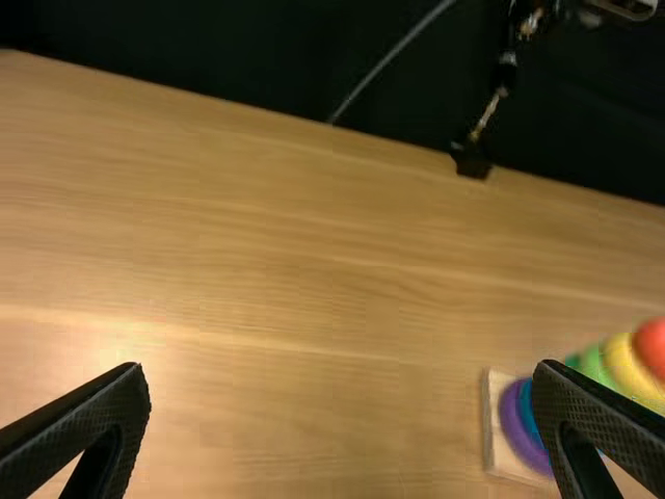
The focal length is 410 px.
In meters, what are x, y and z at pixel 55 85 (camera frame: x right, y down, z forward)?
(-0.331, -0.191, 0.475)

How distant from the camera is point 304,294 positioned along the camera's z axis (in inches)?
14.93

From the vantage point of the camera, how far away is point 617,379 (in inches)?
9.78

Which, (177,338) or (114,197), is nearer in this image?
(177,338)

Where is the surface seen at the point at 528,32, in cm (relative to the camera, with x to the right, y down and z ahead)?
(20.8, -23.2, 43.5)

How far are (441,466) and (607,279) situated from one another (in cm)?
36.7

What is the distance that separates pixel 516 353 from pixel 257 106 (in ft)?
1.72

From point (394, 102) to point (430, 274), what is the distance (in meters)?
0.34

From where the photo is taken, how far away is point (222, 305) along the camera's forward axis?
1.144 ft

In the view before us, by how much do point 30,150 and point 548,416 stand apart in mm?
492

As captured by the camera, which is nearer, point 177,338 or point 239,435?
point 239,435

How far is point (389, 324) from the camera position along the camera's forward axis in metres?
0.38

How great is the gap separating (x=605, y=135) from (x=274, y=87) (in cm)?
57.2

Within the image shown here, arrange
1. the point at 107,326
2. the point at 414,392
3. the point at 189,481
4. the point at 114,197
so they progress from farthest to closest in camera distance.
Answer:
the point at 114,197
the point at 414,392
the point at 107,326
the point at 189,481

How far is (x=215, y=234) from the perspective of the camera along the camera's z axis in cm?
39.6

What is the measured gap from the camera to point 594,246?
56.2 centimetres

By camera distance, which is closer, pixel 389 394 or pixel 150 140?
pixel 389 394

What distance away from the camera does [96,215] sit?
37.3 cm

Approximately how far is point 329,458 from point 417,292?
7.35 inches

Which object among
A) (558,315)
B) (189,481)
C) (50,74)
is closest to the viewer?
(189,481)

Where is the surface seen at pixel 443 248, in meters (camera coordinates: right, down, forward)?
(0.124, 0.002, 0.472)

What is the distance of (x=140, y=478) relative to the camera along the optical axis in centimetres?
25.3

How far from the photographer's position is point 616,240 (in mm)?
588
